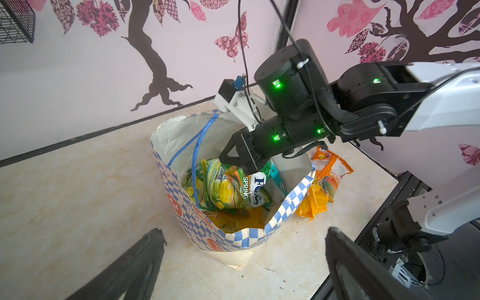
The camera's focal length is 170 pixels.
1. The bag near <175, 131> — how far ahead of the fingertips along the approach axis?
To be level with the bag near <175, 131>, the gripper must still advance 23.2 centimetres.
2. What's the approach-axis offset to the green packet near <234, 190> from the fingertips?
The axial distance from the jaws to the green packet near <234, 190> is 22.1 centimetres.
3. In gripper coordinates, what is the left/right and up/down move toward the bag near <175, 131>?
The alignment correction needed for the bag near <175, 131> in the end effector's frame is 12.2 centimetres left and 3.7 centimetres down.
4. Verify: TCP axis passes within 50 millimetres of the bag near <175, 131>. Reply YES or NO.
NO
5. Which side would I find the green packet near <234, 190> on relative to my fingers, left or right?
The lateral correction needed for the green packet near <234, 190> is to the left.
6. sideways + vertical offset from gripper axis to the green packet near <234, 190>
In the gripper's frame, pointing the fingers straight at the green packet near <234, 190> calls for a shift of 1.5 centimetres left and 16.1 centimetres down.
